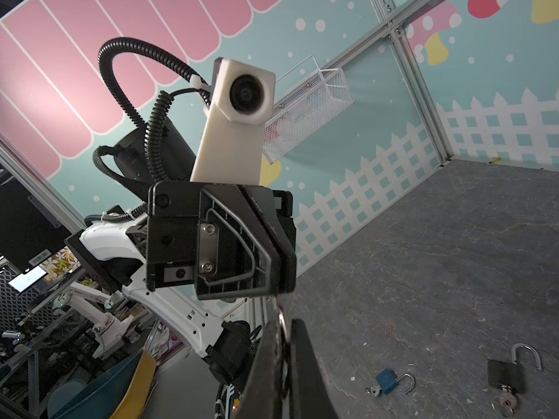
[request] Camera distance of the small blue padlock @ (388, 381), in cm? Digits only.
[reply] 38.1
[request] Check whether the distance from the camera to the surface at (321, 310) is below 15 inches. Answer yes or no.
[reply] No.
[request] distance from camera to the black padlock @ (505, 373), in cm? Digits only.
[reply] 30.2
